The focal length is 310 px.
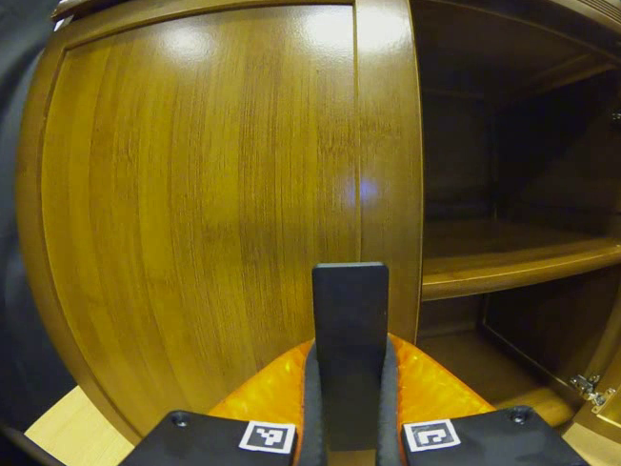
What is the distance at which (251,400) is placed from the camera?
0.300 ft

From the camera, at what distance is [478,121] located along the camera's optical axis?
0.43 m

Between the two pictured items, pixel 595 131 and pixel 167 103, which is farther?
pixel 595 131

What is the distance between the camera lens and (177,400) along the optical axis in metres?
0.18

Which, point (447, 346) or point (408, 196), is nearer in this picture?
point (408, 196)

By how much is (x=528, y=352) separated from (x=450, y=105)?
0.49 metres

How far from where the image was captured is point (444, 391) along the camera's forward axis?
87mm

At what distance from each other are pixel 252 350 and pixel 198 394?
0.07 meters

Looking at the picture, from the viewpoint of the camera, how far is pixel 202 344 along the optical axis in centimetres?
17.0

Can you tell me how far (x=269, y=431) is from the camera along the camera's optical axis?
68 millimetres

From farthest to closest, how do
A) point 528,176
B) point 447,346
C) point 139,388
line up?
point 447,346, point 528,176, point 139,388

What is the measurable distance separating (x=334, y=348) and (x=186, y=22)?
0.21 metres

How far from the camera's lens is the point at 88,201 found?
5.90 inches

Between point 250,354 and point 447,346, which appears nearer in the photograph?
point 250,354

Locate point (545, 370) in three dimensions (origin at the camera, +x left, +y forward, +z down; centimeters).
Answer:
(-33.5, 30.9, 24.8)

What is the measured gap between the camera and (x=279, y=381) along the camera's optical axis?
10.6 cm

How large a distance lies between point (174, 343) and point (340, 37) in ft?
0.75

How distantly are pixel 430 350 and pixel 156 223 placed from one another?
1.624 ft

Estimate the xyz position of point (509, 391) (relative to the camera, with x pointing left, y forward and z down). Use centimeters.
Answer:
(-26.7, 30.8, 26.7)

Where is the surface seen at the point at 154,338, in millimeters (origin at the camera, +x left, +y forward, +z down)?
(103, 171, 80)

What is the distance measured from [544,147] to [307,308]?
0.41 meters

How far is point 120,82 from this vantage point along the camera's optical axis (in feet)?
0.44

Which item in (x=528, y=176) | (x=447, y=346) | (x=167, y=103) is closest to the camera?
(x=167, y=103)
